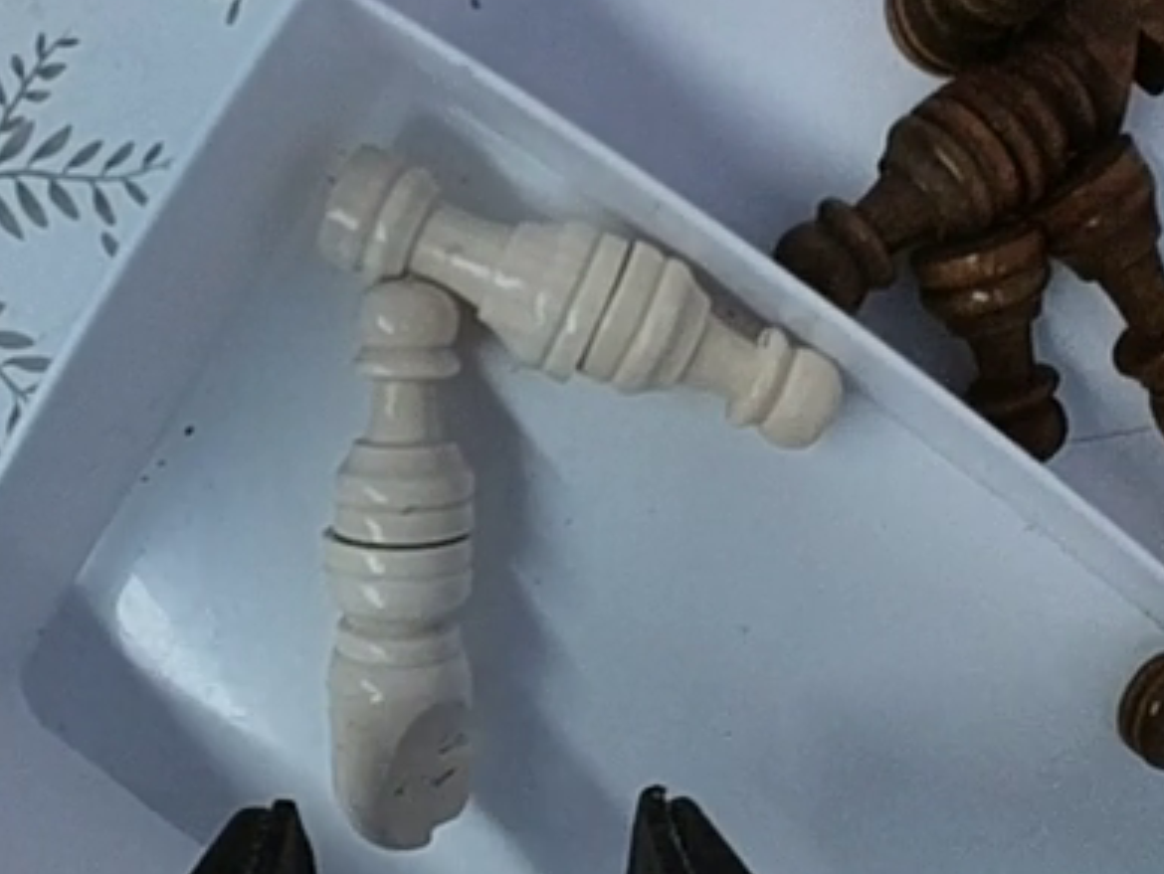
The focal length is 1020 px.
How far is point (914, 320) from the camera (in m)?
0.11
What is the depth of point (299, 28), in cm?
8.6
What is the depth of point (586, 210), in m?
0.11
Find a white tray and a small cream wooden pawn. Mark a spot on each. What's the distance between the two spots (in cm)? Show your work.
White tray: pixel (867, 639), depth ≈ 11.3 cm
Small cream wooden pawn: pixel (586, 302), depth ≈ 10.2 cm
Offset in the image plane ≈ 5.5 cm
Depth offset = 11.3 − 10.2 = 1.1 cm
Straight-line distance = √(offset in the image plane² + depth offset²) = √(5.5² + 1.1²) = 5.6 cm
